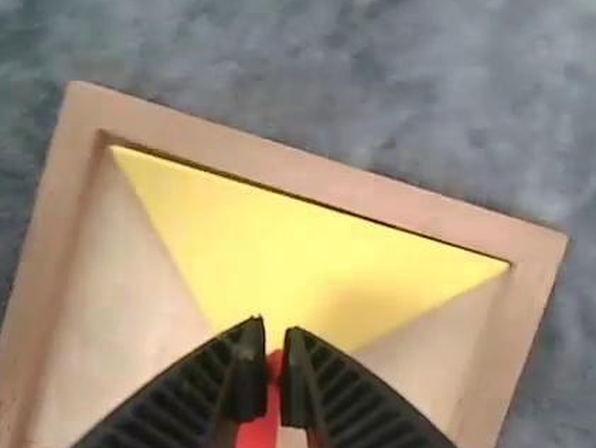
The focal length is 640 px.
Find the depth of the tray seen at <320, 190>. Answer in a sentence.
The tray seen at <320, 190> lies at roughly 15.8 cm from the camera.

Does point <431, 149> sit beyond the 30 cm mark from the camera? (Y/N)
N.

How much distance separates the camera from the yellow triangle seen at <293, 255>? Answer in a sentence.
The picture puts the yellow triangle seen at <293, 255> at a depth of 16.0 cm.

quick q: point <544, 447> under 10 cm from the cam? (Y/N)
N.

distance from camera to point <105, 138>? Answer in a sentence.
Point <105, 138> sits 15.9 cm from the camera.

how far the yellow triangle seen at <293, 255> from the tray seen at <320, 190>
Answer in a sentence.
The 3D distance between the yellow triangle seen at <293, 255> and the tray seen at <320, 190> comes to 1.8 cm.

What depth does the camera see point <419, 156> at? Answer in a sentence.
From the lens, point <419, 156> is about 16.2 cm away.

